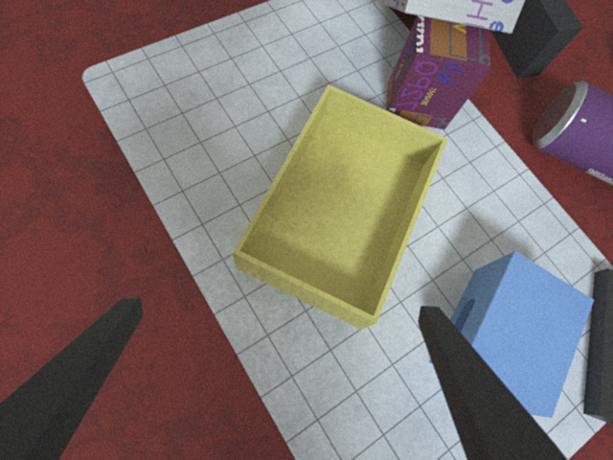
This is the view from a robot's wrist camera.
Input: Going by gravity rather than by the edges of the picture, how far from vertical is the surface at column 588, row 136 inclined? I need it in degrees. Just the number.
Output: 33
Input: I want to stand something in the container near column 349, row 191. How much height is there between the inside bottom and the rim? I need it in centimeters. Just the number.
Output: 3.2
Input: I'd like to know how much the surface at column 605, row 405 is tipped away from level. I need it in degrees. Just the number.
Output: 0
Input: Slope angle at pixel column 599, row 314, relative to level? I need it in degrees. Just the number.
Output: 90
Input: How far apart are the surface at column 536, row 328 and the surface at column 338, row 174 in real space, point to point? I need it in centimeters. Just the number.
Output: 15.4
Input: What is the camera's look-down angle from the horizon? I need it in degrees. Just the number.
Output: 69
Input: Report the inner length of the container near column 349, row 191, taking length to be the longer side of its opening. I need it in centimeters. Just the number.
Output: 12.9
